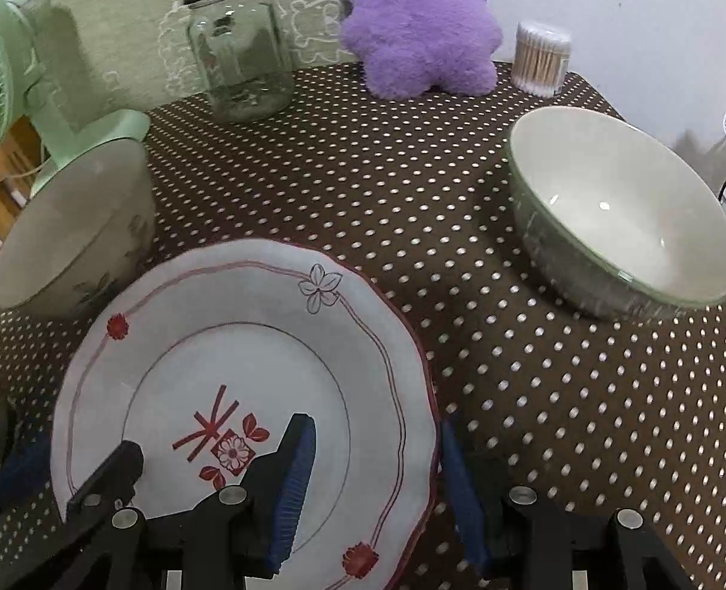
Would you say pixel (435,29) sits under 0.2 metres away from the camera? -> no
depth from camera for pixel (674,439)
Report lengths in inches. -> 4.9
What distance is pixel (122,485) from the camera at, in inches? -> 4.3
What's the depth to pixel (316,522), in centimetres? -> 11.8
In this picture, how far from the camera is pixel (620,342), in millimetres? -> 158
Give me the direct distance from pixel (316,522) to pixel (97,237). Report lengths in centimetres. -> 15.3
